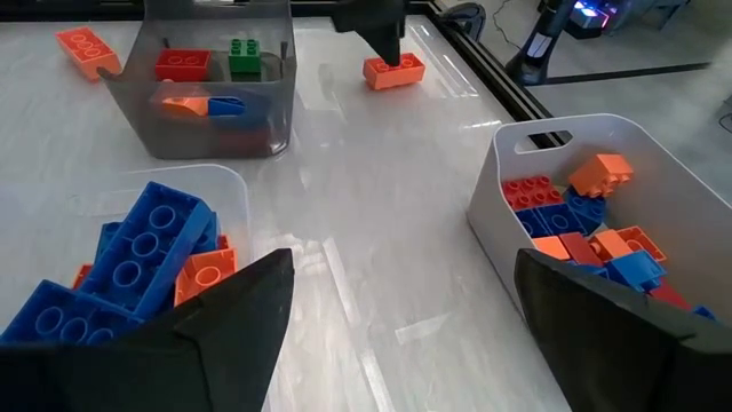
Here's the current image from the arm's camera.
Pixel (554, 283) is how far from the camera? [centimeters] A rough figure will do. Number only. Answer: 9
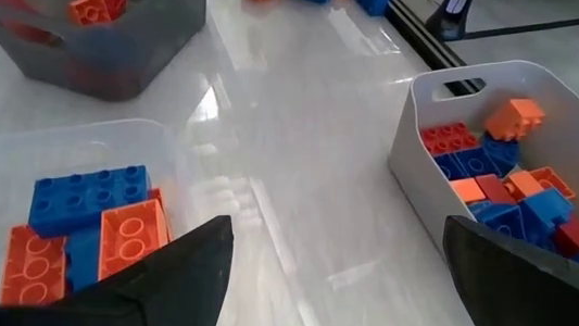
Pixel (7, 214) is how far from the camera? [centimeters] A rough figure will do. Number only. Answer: 26
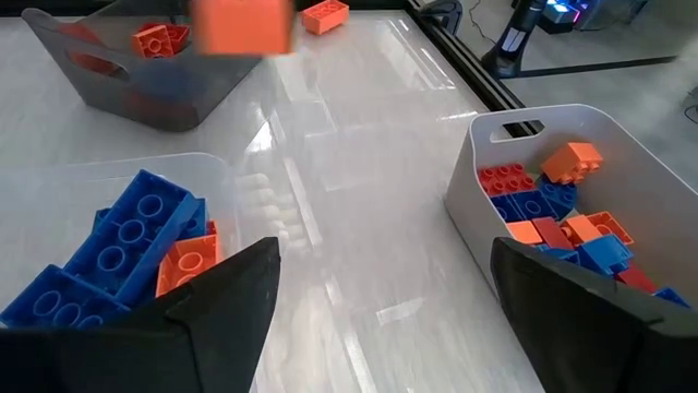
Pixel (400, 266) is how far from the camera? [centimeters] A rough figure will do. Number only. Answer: 28
